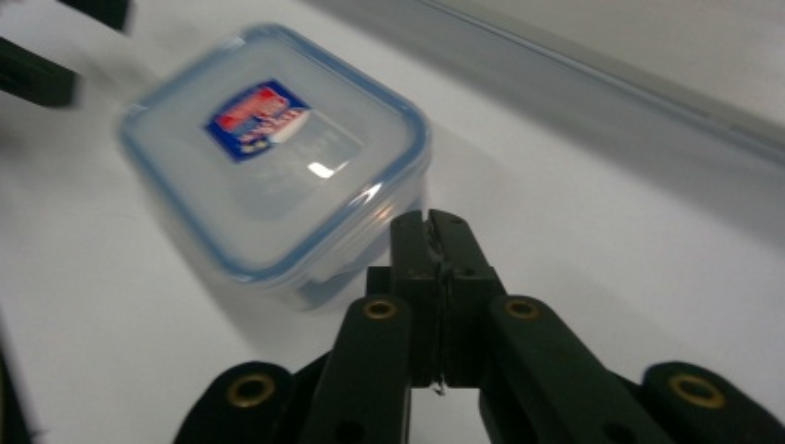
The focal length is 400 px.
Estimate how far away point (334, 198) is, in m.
0.137
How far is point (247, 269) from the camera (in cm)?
12.9
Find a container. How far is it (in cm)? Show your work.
Position in the image: (276, 147)
Opposite edges: (187, 230), (375, 82)
Size in pixels = sqrt((375 - 187)**2 + (230 - 82)**2) = 239 px
Physical size ~ 9.0 cm
Depth = focal length * physical size / size in pixels = 400 * 9.0 / 239 = 15.1 cm
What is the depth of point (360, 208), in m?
0.135
